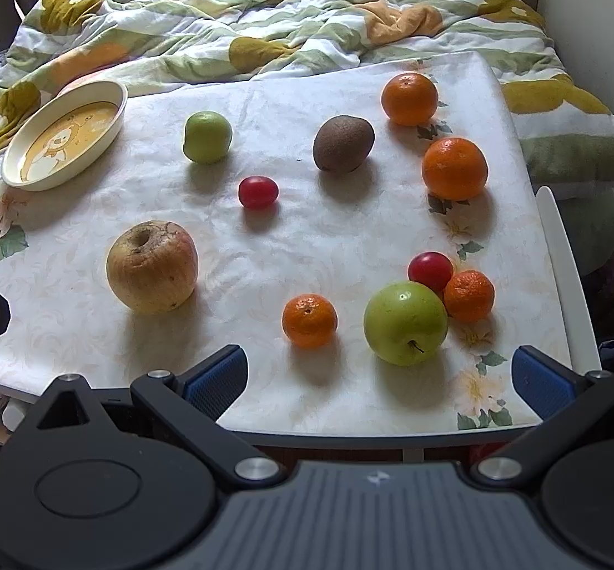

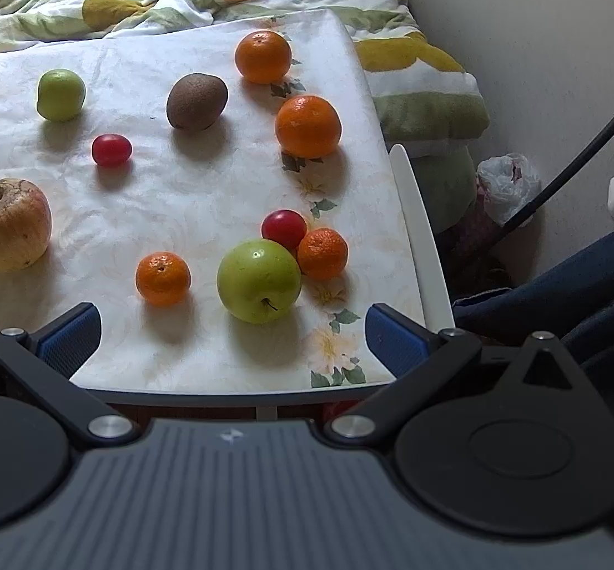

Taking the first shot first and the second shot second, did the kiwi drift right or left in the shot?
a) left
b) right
a) left
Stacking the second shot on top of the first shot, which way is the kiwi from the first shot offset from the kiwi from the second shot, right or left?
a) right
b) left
a) right
